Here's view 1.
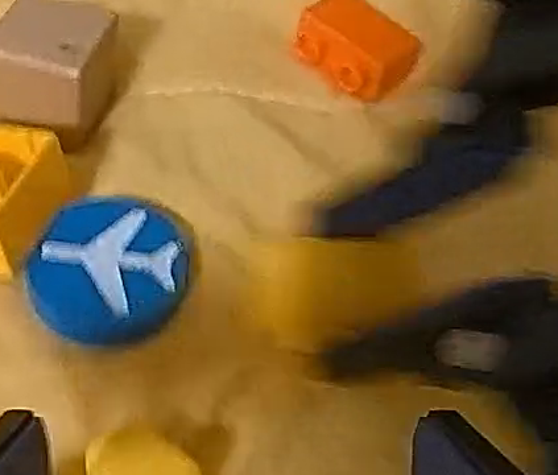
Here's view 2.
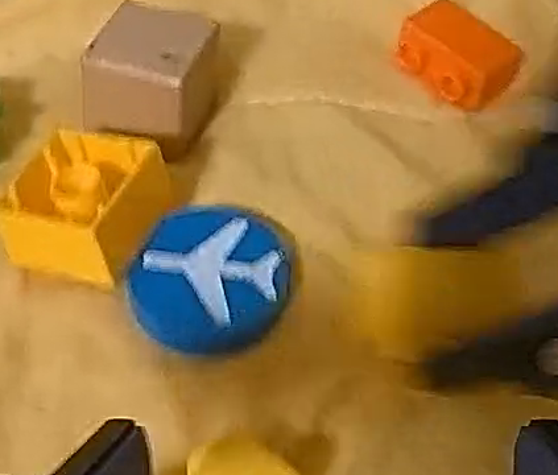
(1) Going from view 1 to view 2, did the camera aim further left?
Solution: yes
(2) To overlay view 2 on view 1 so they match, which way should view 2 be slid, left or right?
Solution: left
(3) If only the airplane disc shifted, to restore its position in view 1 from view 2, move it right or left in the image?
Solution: left
